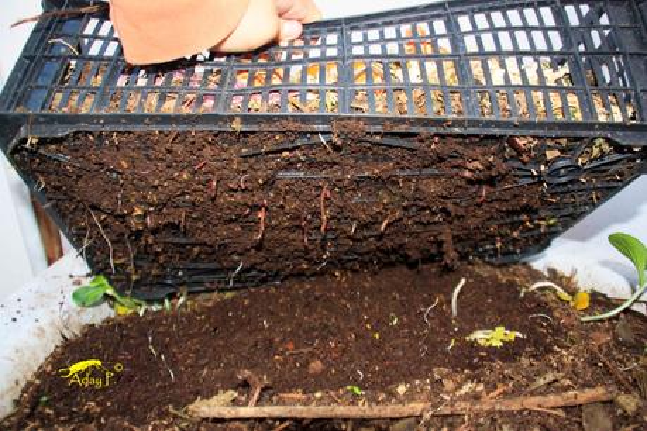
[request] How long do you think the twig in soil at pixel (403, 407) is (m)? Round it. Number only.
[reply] 0.26
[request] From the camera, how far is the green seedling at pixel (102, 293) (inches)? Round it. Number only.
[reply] 26
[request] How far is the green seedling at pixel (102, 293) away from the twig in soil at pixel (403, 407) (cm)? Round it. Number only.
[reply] 24
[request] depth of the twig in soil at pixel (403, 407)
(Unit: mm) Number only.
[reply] 567
